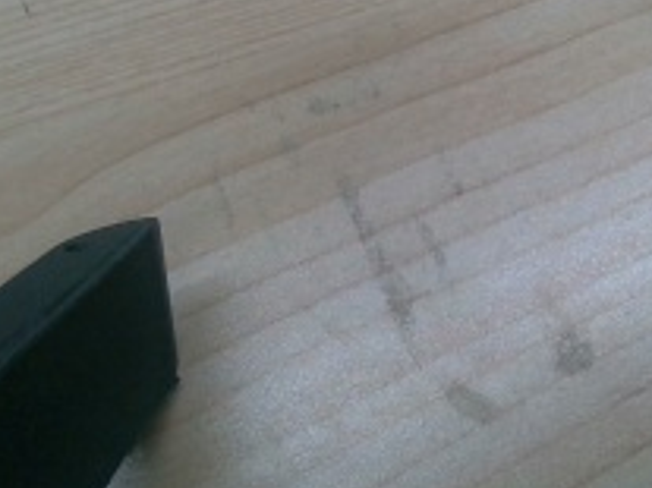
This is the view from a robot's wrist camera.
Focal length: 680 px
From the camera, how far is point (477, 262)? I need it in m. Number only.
0.105
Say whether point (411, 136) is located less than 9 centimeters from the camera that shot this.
Nope.
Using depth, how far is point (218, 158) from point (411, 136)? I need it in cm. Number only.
3.3
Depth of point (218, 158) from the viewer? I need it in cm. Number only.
11.8
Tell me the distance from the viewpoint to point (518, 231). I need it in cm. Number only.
10.6
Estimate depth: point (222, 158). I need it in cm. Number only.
11.8
